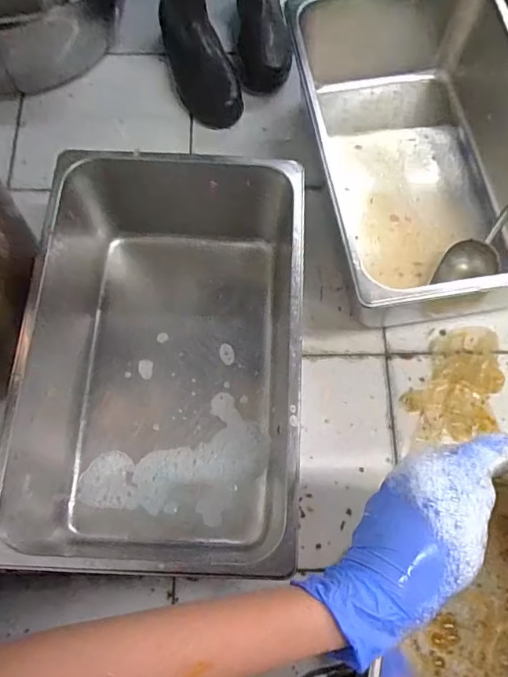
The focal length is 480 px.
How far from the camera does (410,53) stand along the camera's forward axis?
3.070ft

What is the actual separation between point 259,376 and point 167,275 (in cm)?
22.2

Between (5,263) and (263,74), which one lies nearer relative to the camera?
(5,263)

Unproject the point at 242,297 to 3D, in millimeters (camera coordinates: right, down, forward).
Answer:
(-18, -59, 757)

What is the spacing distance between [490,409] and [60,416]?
597mm

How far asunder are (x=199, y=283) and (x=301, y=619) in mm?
596

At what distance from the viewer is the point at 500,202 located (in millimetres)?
800

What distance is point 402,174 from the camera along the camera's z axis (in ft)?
2.829

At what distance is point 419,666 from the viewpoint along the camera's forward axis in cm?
52.9

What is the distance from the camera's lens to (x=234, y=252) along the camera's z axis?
0.789 m

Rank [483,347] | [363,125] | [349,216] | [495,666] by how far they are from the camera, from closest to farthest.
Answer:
[495,666] → [483,347] → [349,216] → [363,125]

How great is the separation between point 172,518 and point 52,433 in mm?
190

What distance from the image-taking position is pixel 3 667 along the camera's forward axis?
20.9cm

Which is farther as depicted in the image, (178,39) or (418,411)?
(178,39)

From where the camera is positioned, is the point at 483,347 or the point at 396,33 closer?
the point at 483,347

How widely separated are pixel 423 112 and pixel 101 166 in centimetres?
57.6

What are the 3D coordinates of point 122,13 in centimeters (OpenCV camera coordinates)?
(-24.1, -58.5, 96.6)

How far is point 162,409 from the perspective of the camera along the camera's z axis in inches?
26.79

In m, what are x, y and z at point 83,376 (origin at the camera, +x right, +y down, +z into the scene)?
(-0.246, 0.059, 0.691)

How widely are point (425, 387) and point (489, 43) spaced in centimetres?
53.9

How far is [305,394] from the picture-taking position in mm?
695

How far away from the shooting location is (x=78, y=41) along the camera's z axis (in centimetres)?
94.0

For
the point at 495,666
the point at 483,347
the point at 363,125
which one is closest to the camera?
the point at 495,666
